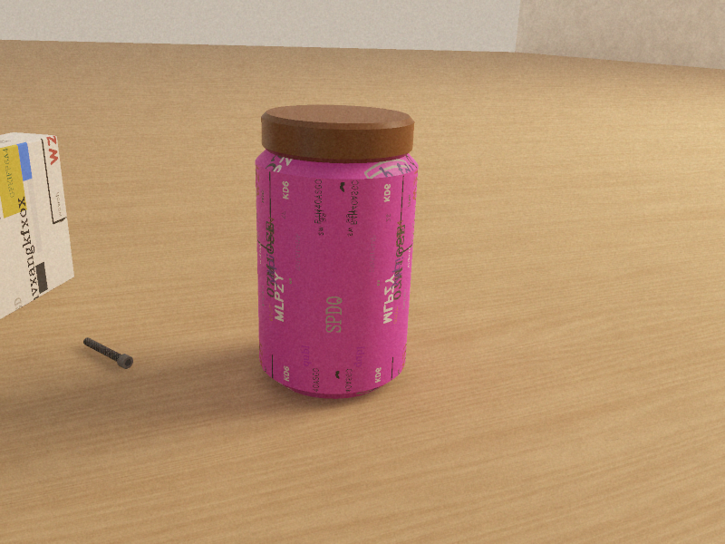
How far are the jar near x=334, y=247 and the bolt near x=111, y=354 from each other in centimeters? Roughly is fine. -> 13 centimetres
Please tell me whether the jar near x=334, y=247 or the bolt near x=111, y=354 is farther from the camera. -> the bolt
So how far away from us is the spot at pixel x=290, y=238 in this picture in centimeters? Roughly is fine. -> 26 centimetres
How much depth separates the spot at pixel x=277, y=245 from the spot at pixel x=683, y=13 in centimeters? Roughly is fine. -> 356 centimetres
